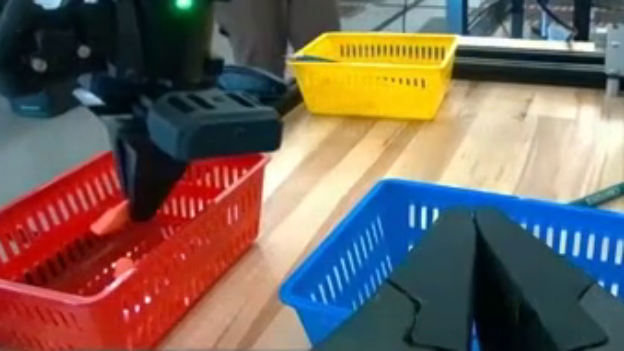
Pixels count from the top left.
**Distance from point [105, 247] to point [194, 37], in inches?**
6.6 inches

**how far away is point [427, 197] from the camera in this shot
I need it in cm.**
32.4 centimetres

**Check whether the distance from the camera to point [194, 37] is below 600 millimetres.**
yep

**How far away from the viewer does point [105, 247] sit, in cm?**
40.7 centimetres

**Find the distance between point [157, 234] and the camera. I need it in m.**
0.419 metres

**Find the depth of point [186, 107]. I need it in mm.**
304 millimetres

